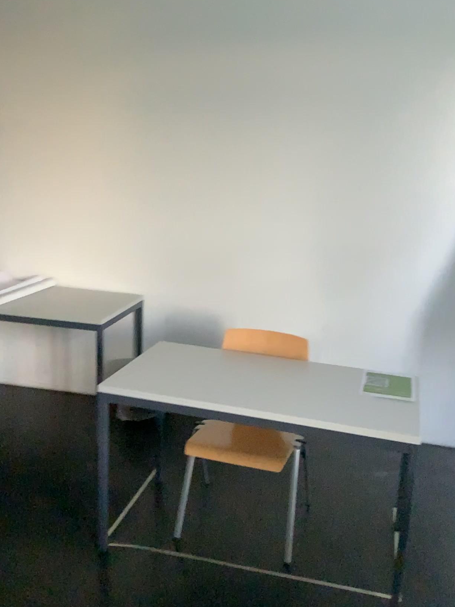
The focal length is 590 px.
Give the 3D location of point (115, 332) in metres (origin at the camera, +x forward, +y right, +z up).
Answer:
(3.75, -0.70, -0.18)

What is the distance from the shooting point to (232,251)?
353 cm

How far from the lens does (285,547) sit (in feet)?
8.19

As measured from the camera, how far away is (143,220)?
11.9ft

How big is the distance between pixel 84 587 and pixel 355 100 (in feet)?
8.65

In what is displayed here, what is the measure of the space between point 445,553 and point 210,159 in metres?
2.34

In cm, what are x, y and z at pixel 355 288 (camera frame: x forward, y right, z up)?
(340, 74, 9)

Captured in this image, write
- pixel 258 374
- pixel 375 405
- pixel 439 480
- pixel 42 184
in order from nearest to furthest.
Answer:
pixel 375 405 → pixel 258 374 → pixel 439 480 → pixel 42 184

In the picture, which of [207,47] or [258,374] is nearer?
[258,374]

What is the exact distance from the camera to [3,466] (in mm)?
3077

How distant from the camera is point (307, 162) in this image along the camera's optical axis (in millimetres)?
3305

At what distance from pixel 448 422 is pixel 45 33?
3.29m

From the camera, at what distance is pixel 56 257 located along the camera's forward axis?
3.83 meters

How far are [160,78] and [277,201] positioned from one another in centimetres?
98

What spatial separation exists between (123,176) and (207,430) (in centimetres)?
176

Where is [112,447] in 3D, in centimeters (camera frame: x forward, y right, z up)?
(313, -60, -75)

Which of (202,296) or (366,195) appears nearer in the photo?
(366,195)

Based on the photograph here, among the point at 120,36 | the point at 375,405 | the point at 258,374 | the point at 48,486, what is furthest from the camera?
the point at 120,36

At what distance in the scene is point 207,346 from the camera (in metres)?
3.66

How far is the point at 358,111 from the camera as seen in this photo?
317 centimetres

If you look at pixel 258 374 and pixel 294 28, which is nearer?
pixel 258 374

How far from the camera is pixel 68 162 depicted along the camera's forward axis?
3.66 meters

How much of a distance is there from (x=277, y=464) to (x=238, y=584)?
1.56 ft
